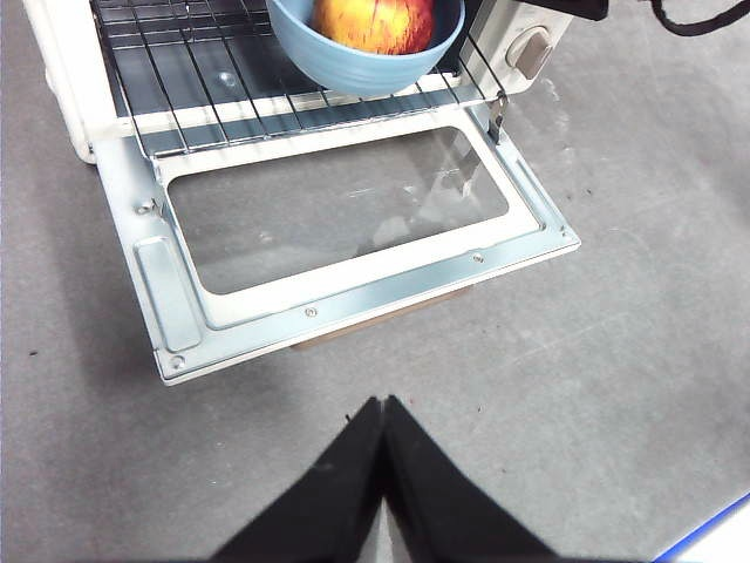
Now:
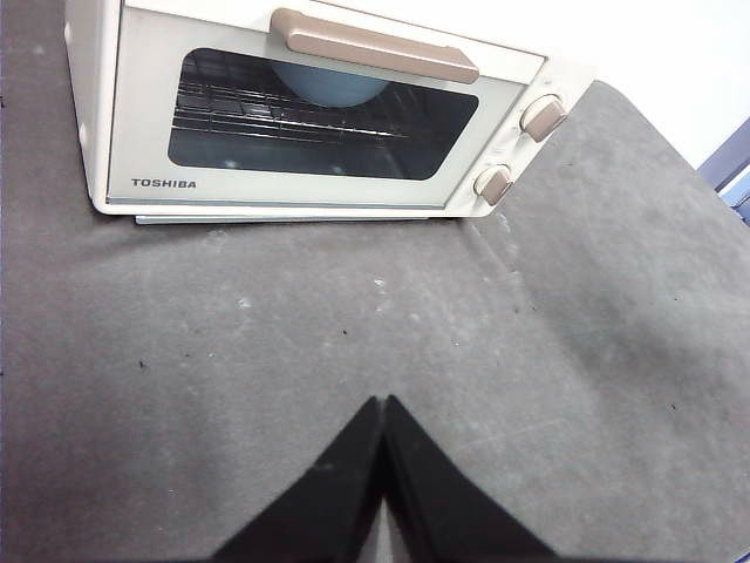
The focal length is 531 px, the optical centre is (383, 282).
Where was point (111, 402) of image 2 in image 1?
[146, 365]
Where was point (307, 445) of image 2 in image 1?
[350, 380]
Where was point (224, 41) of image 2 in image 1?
out of view
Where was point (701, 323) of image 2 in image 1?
out of view
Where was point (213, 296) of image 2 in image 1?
[232, 235]
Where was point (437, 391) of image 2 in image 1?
[483, 302]
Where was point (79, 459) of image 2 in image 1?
[124, 426]
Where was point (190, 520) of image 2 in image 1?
[242, 470]
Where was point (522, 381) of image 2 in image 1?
[578, 277]
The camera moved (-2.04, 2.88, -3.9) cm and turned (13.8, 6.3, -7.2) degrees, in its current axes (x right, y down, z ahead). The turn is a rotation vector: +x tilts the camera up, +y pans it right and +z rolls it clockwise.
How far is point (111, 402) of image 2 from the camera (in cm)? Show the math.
Match in image 1: (146, 365)
Lens distortion: small
Corrected for the turn = (146, 365) rotated by (-13.8, -6.3, 7.2) degrees = (35, 474)
Parallax in x = 35 - 111 = -76 px
Pixels from centre = 35 - 383 = -348 px
Depth = (focal length · move right - pixels from centre · move ahead) / parallax = (531 · (-2.04) - (-348) · (-3.9)) / (-76) = (-1083.24 - 1357.2) / (-76) = -2440.44 / (-76) = 32.1 cm
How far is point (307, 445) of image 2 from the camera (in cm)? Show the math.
Match in image 1: (350, 380)
Lens distortion: small
Corrected for the turn = (350, 380) rotated by (-13.8, -6.3, 7.2) degrees = (264, 514)
Parallax in y = 514 - 445 = 69 px
Pixels from centre = 514 - 282 = 232 px
Depth = (focal length · move down - pixels from centre · move ahead) / parallax = (531 · 2.88 - 232 · (-3.9)) / 69 = (1529.28 - (-904.8)) / 69 = 2434.08 / 69 = 35.3 cm
